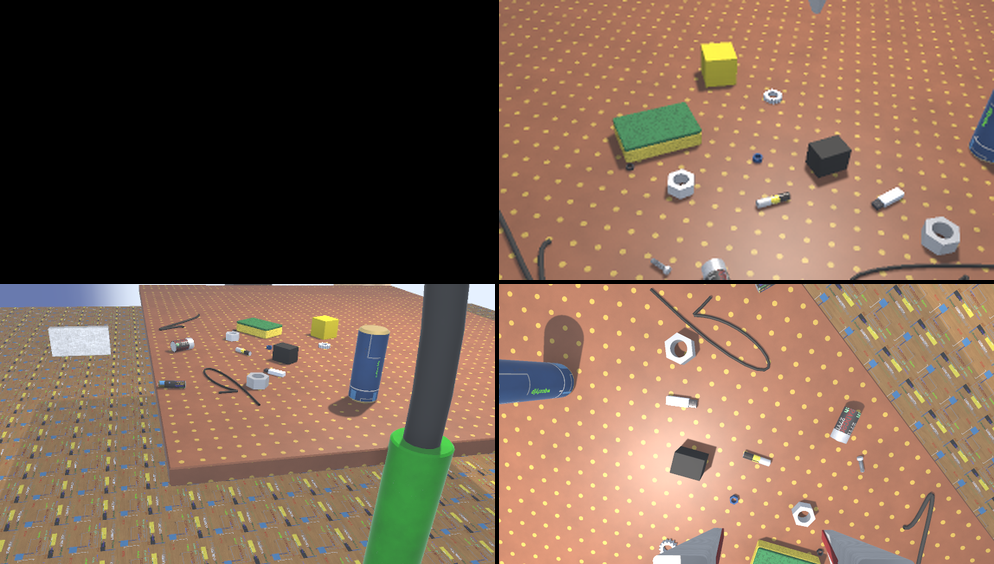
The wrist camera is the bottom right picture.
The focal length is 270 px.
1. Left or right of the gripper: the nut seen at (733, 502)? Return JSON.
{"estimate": "left"}
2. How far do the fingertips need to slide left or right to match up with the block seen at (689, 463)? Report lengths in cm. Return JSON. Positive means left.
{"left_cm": 10.5}
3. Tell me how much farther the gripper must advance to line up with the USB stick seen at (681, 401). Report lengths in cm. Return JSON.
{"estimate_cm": 28.6}
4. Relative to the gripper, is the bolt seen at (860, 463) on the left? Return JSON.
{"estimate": false}
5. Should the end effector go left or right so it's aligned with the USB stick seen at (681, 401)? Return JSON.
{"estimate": "left"}
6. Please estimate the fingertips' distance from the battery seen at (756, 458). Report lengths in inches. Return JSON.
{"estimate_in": 11.4}
